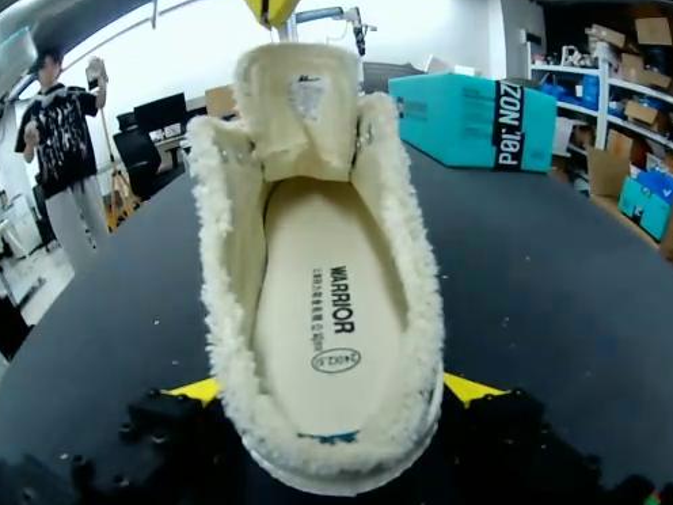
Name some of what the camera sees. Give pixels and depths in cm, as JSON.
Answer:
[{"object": "cream insole", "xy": [326, 303], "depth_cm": 11.1}]

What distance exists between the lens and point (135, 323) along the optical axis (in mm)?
147

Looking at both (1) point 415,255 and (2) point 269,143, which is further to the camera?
(2) point 269,143

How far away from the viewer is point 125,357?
0.403ft

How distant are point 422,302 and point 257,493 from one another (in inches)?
3.41

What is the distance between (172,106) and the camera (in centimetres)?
245.9

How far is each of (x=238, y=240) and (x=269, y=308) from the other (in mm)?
30

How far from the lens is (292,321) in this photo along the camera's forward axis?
10.6 centimetres

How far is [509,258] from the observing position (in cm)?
18.2

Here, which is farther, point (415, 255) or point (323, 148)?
point (323, 148)

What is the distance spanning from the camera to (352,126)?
137 mm

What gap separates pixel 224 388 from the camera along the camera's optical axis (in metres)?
0.06

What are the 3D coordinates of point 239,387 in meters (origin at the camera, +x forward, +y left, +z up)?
(0.062, 0.024, -0.033)

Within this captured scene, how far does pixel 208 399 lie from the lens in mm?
73

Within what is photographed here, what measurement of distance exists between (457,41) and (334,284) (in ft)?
13.99

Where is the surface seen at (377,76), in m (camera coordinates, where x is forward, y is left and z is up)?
(2.614, -0.444, 1.890)

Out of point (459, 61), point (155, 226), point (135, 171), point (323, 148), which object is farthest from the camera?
point (459, 61)

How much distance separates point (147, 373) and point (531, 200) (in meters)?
0.40
